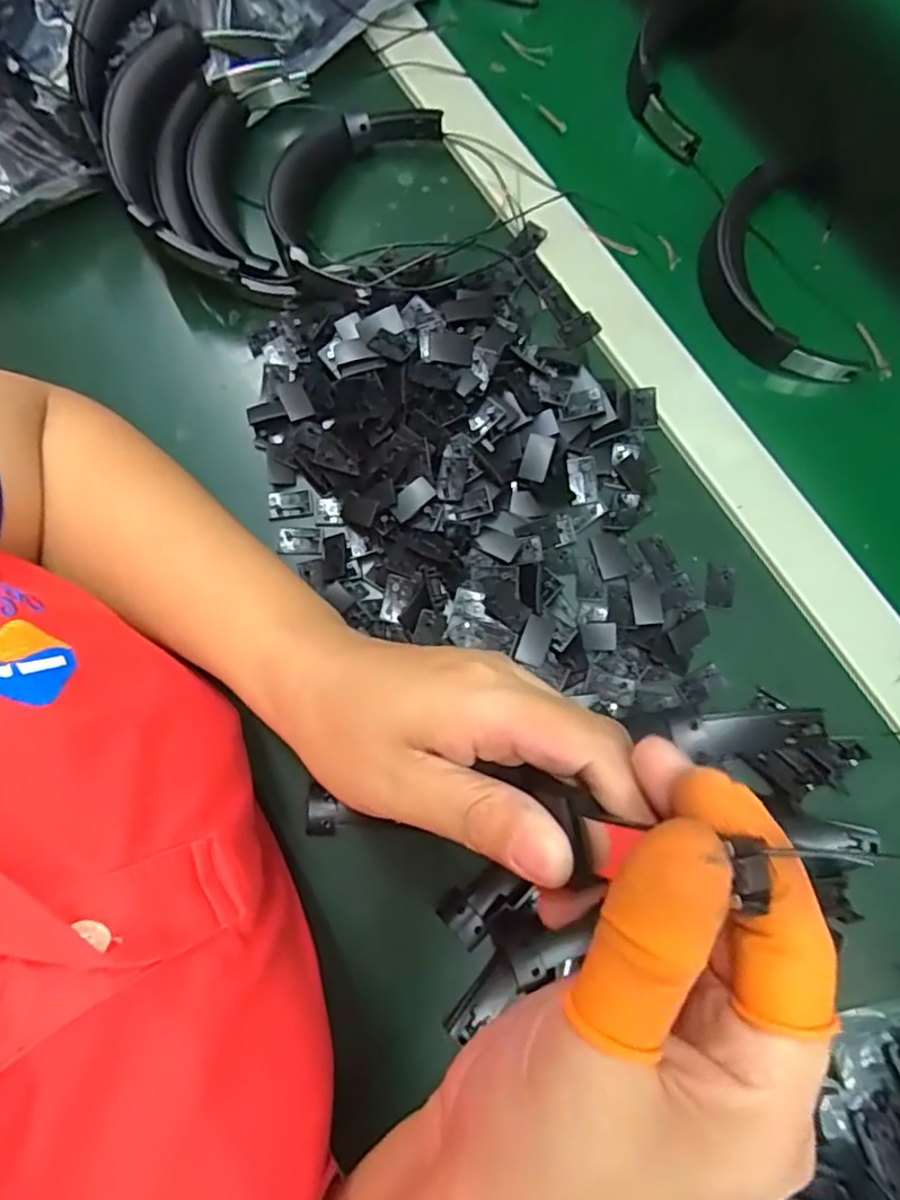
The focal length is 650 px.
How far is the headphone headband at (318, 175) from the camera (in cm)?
39.4
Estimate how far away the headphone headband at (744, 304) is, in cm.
40.1
